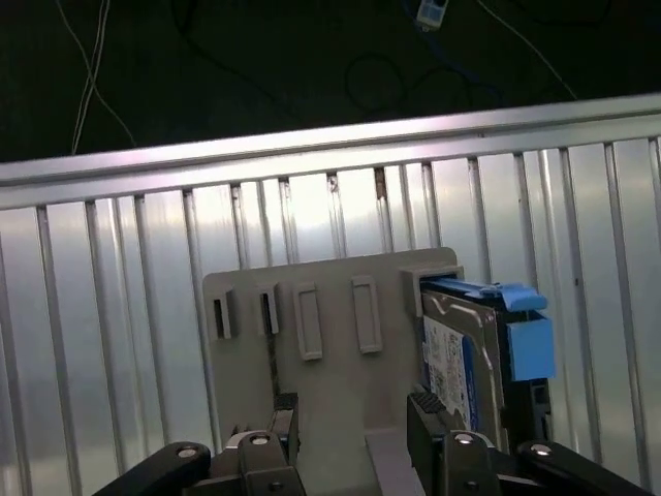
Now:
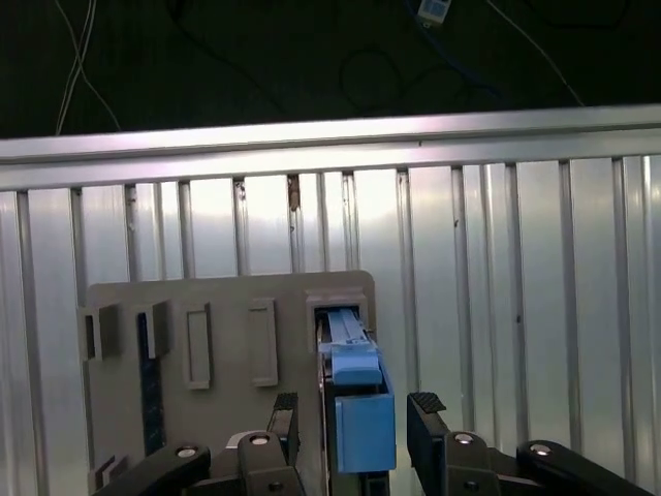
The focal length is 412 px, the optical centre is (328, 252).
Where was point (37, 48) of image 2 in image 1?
[50, 69]
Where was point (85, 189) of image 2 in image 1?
[195, 190]
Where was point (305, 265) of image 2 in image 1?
[394, 246]
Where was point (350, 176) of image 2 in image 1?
[427, 166]
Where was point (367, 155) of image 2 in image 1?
[440, 147]
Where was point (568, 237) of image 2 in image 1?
[615, 208]
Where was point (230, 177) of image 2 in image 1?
[324, 172]
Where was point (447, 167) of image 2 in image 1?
[510, 154]
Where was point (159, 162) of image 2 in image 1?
[259, 163]
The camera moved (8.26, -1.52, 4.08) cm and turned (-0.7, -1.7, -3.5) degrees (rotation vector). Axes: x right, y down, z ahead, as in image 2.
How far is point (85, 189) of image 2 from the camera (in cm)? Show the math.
Same point in image 1: (195, 190)
Lens distortion: small
Corrected for the turn = (195, 190) rotated by (0.7, 1.7, 3.5) degrees = (212, 178)
Parallax in x = 212 − 85 = 127 px
Pixels from centre = 212 − 328 = -116 px
Depth = (focal length × move right − pixels from centre × move ahead) ÷ parallax = (412 × 8.26 − (-116) × 4.08) ÷ 127 = (3403.12 − (-473.28)) ÷ 127 = 3876.4 ÷ 127 = 30.5 cm
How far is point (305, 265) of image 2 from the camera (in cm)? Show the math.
Same point in image 1: (394, 246)
Lens distortion: small
Corrected for the turn = (394, 246) rotated by (0.7, 1.7, 3.5) degrees = (407, 245)
Parallax in x = 407 − 305 = 102 px
Pixels from centre = 407 − 328 = 79 px
Depth = (focal length × move right − pixels from centre × move ahead) ÷ parallax = (412 × 8.26 − 79 × 4.08) ÷ 102 = (3403.12 − 322.32) ÷ 102 = 3080.8 ÷ 102 = 30.2 cm
